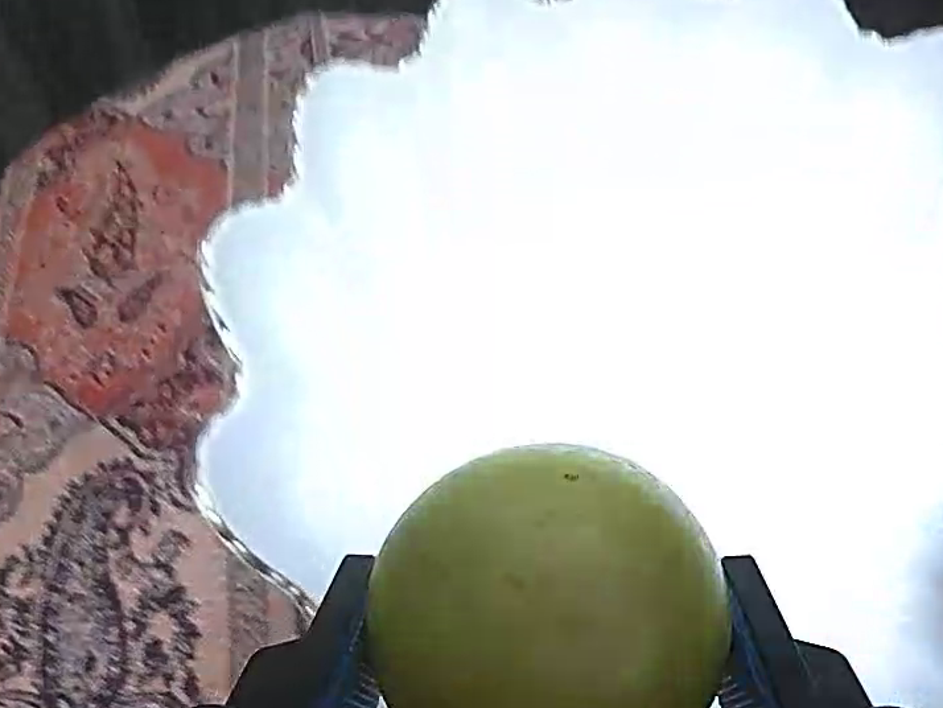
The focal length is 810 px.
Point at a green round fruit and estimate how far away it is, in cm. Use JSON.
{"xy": [544, 600], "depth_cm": 8.5}
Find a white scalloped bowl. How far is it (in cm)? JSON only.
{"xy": [742, 242], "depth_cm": 27.4}
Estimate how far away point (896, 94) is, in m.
0.263
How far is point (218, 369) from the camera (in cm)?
24.6
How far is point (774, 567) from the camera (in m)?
0.217
